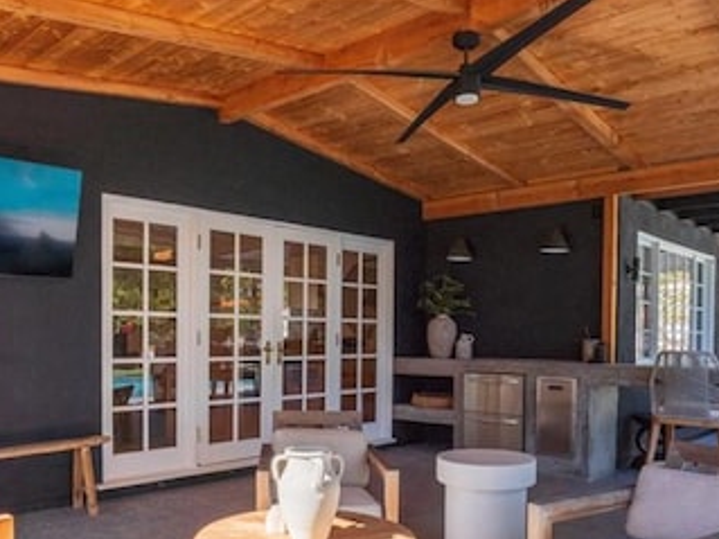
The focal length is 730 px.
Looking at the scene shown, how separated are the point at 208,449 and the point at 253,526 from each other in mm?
3192

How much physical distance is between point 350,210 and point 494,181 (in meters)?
1.42

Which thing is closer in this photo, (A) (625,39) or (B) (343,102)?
(A) (625,39)

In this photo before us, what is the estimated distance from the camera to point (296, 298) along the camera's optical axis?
665 cm

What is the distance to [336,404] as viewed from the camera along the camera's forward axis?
6.93 m

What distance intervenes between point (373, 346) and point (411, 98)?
2.69 meters

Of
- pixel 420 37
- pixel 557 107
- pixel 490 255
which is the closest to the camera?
pixel 420 37

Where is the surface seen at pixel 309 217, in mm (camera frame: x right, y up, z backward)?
(-462, 457, -6786)

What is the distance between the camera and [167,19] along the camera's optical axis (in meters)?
4.28

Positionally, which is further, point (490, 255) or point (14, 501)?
point (490, 255)

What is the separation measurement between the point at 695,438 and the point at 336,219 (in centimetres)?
469

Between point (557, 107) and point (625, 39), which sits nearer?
point (625, 39)

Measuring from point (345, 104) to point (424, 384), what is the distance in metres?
3.15

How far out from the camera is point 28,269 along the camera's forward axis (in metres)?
4.69

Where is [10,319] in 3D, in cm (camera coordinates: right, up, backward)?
(-230, -33, -472)

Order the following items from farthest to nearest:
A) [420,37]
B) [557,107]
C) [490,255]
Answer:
[490,255]
[557,107]
[420,37]

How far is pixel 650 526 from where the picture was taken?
3047mm

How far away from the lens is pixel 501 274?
24.1 ft

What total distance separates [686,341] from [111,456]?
631cm

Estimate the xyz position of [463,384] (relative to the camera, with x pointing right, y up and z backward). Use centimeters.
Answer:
(98, -111, -686)

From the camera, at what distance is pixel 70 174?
4.88 meters

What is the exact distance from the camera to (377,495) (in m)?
4.00

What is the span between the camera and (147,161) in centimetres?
557
